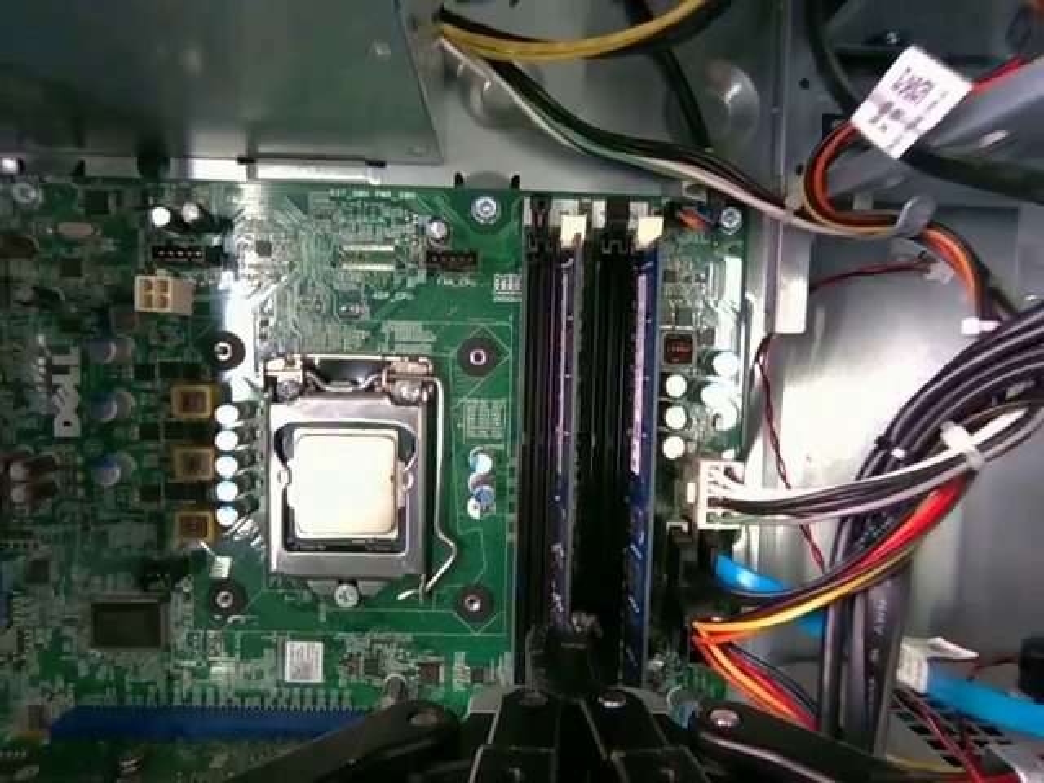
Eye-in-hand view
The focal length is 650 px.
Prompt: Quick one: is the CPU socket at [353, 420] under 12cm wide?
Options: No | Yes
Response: Yes

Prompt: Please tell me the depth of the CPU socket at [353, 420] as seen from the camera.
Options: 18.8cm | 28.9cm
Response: 18.8cm

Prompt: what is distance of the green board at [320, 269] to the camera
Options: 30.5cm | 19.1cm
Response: 19.1cm

